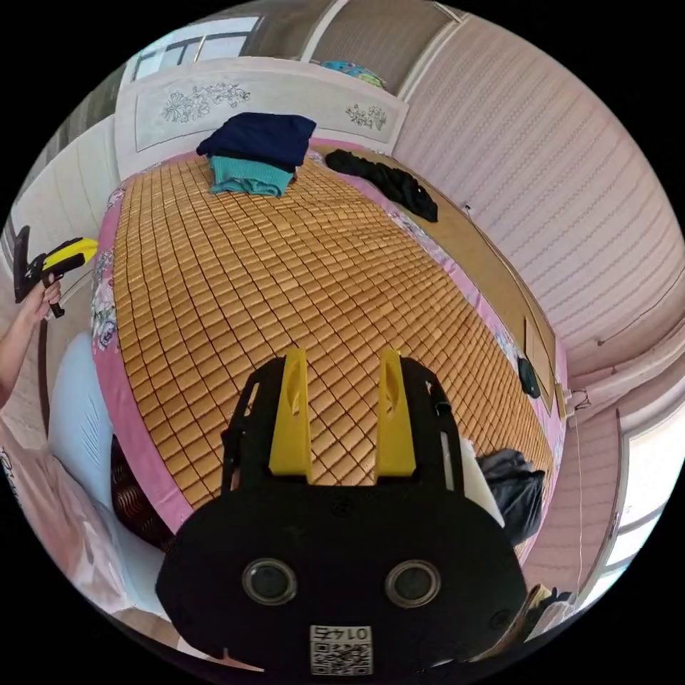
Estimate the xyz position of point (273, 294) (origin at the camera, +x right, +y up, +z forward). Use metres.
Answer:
(-0.146, 0.114, 0.395)

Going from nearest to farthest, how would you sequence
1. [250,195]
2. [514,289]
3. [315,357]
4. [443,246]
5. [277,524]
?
[277,524]
[315,357]
[250,195]
[443,246]
[514,289]

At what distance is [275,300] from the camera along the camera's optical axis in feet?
1.283

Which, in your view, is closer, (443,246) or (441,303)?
(441,303)

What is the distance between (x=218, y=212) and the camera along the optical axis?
42.2cm

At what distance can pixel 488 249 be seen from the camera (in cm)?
108.1

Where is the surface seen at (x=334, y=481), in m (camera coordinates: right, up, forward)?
(-0.015, -0.222, 0.295)

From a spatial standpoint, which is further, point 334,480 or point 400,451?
point 334,480

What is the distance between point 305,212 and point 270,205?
4.29 inches

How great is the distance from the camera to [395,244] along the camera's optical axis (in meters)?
0.625

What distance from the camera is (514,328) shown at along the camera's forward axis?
2.482 feet

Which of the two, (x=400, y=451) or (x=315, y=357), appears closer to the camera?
(x=400, y=451)

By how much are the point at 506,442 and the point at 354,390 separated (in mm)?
552

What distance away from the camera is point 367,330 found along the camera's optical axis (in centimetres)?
44.0

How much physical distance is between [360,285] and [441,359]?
283 millimetres

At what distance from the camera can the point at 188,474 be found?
21.9cm

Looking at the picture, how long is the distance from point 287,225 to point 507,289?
1.213m

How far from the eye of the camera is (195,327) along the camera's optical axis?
0.308 m

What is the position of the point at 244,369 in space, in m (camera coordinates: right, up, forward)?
(-0.171, -0.036, 0.320)

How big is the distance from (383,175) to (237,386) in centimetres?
111.2

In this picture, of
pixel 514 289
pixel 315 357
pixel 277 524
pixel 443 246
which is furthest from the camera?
pixel 514 289

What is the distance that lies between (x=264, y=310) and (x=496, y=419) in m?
0.699

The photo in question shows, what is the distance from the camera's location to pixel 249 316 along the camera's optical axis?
358 millimetres
